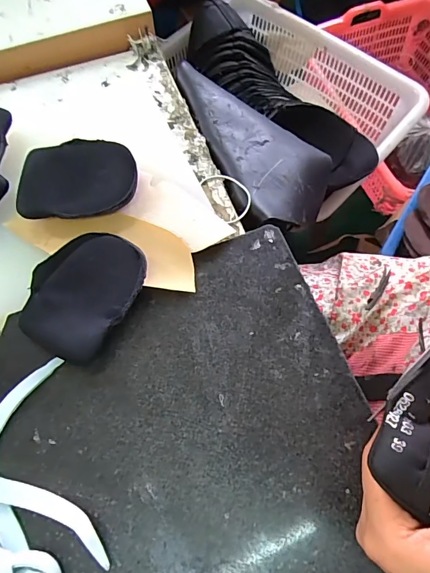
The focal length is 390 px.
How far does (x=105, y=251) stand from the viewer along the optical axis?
1.016 ft

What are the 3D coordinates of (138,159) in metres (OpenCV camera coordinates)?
(-0.073, -0.120, 0.371)

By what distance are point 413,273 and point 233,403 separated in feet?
0.905

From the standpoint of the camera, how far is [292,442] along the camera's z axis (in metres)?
0.275

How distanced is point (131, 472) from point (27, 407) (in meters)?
0.090

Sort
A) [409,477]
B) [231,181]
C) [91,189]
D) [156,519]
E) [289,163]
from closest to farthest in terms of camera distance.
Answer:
[409,477]
[156,519]
[91,189]
[231,181]
[289,163]

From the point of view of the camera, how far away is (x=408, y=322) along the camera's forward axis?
374 millimetres

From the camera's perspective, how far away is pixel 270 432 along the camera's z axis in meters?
0.277

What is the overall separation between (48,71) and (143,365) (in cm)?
34.9

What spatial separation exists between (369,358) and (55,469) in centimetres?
28.6

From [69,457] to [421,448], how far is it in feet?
0.721

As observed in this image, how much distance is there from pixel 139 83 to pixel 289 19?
0.459 meters

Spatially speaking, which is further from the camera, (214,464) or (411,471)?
(214,464)

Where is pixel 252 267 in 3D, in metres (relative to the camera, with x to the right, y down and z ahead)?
(0.031, -0.016, 0.327)

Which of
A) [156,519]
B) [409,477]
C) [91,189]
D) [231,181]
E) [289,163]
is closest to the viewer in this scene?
[409,477]

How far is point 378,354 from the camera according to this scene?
1.230 feet

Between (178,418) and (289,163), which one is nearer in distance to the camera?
(178,418)

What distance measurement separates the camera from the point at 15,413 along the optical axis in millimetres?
281

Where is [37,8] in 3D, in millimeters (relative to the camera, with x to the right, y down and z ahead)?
(-196, -307, 432)

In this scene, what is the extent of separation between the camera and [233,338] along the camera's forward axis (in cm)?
30.4

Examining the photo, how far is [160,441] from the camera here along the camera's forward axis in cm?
27.5

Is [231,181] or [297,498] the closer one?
[297,498]

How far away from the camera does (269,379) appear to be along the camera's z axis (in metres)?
0.292
